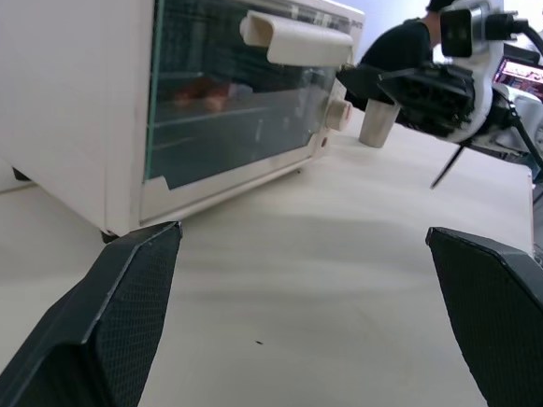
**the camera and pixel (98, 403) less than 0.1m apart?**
Yes.

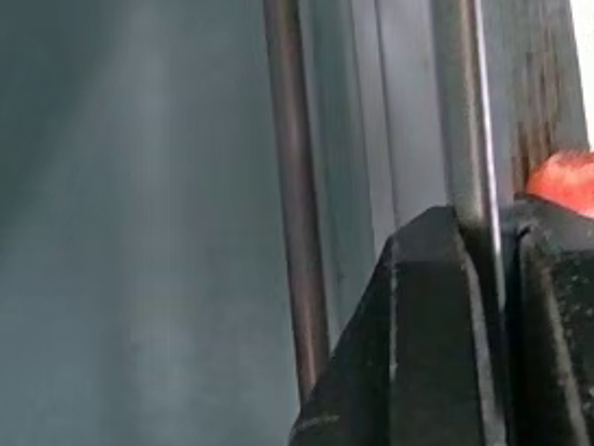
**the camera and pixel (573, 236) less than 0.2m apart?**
Yes.

